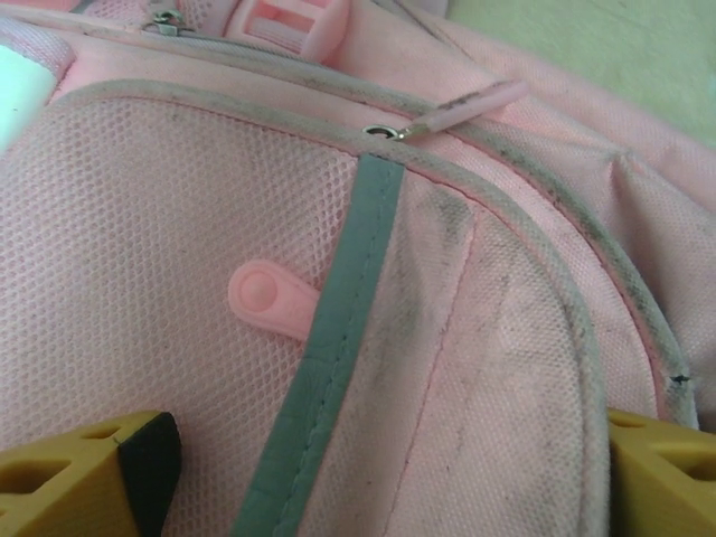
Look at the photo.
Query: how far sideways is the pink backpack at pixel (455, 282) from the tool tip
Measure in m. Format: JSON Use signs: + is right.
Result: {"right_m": 0.018}
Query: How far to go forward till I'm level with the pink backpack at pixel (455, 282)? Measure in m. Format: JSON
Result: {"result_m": 0.009}
